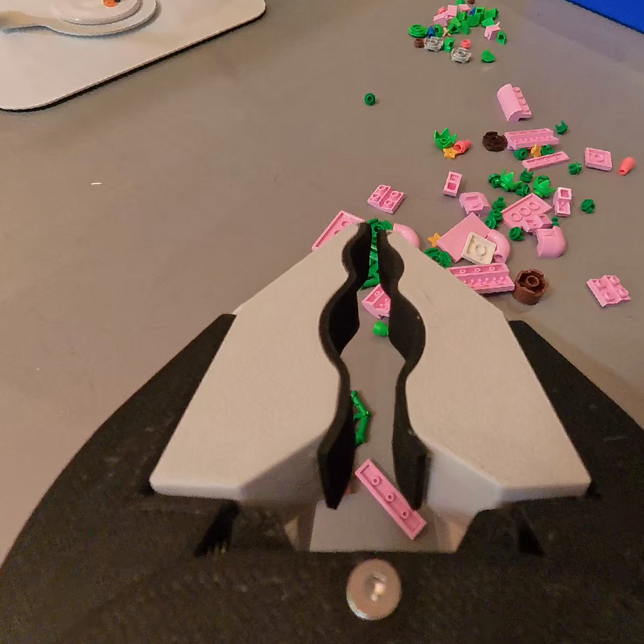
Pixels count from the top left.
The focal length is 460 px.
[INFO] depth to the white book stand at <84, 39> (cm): 34.8
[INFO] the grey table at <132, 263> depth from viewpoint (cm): 24.6
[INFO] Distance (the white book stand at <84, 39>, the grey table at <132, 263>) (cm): 22.2
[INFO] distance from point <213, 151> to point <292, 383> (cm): 24.4
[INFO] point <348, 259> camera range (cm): 12.0
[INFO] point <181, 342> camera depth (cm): 22.2
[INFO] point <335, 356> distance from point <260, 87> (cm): 29.6
